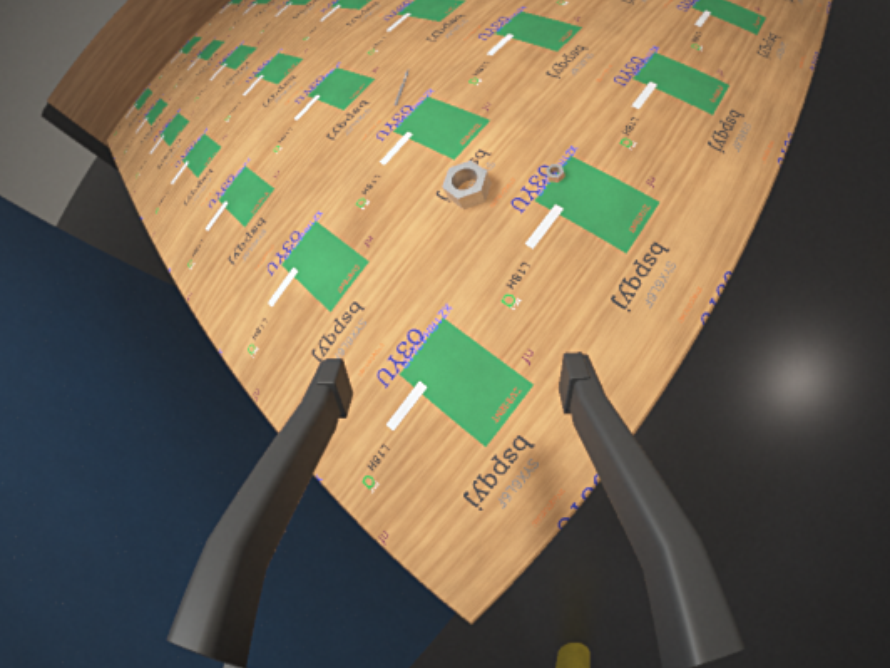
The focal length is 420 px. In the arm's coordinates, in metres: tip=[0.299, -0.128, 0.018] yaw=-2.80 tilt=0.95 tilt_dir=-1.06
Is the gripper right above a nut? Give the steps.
Nut: at (460, 178)
Where the gripper would land if it went straight down: (502, 400)
Offset right in the image ≈ -0.025 m
Offset up in the image ≈ 0.175 m
Image right, in the arm's axes = (cos(yaw), sin(yaw)) = (cos(-2.80), sin(-2.80)) = (-0.942, -0.335)
Image up, in the arm's axes = (-sin(yaw), cos(yaw)) = (0.335, -0.942)
Move = offset right · image right + offset up · image up = -0.025 · (-0.942, -0.335) + 0.175 · (0.335, -0.942) = (0.082, -0.156) m
Target = tip + move = (0.299, -0.128) + (0.082, -0.156) = (0.381, -0.284) m
Distance to move = √(0.082² + (-0.156)²) = 0.176 m
Lined up (within 0.02 m)? 0.176 ≥ 0.02, so no
